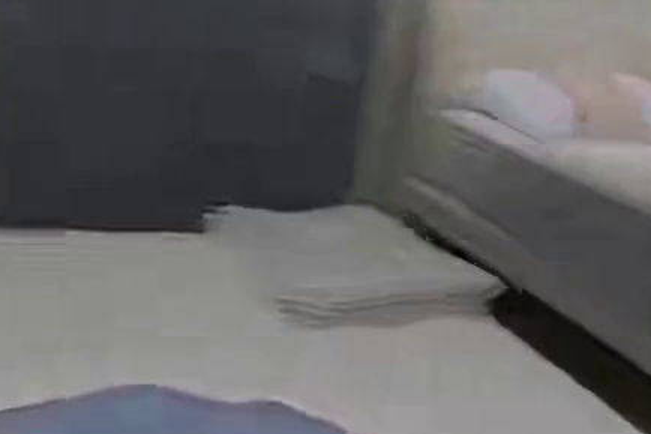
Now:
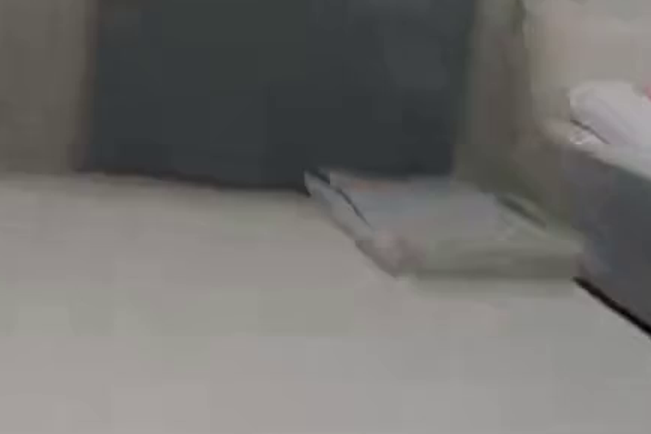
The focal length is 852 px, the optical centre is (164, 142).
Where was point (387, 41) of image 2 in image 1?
[292, 39]
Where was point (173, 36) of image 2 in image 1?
[73, 44]
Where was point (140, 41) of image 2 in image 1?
[39, 50]
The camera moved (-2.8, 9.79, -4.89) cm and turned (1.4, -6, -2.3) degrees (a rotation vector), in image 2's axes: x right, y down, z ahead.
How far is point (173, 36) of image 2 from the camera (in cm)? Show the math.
Same point in image 1: (73, 44)
Lens distortion: small
With the camera's turn undone = (73, 44) rotated by (-1.4, 6, 2.3) degrees = (166, 64)
Disparity in y = 64 - 36 = 28 px
Pixels from centre = 64 - 142 = -78 px
Depth = (focal length * move down - pixels from centre * move ahead) / disparity = (852 * 9.79 - (-78) * (-4.89)) / 28 = (8341.08 - 381.42) / 28 = 7959.66 / 28 = 284.3 cm
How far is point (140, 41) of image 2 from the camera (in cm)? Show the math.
Same point in image 1: (39, 50)
Lens distortion: small
With the camera's turn undone = (39, 50) rotated by (-1.4, 6, 2.3) degrees = (133, 69)
Disparity in y = 69 - 41 = 28 px
Pixels from centre = 69 - 142 = -73 px
Depth = (focal length * move down - pixels from centre * move ahead) / disparity = (852 * 9.79 - (-73) * (-4.89)) / 28 = (8341.08 - 356.97) / 28 = 7984.11 / 28 = 285.1 cm
